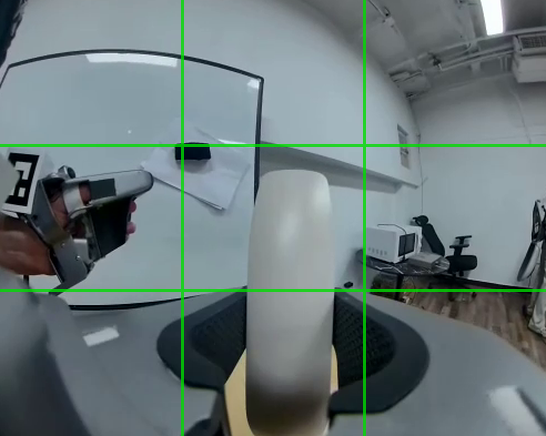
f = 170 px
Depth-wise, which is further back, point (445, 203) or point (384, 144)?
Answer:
That's point (445, 203).
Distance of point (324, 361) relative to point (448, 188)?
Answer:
Looks like 2.98 m.
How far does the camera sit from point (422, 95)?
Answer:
The camera is 1.74 m from point (422, 95).
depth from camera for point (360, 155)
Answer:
About 1.20 m.
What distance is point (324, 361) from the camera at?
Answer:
0.08 m or so.
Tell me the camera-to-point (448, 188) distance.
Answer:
Roughly 1.64 m from the viewpoint.
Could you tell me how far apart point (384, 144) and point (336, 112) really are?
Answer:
approx 0.75 m
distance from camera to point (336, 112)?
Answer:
The depth is 1.07 m.
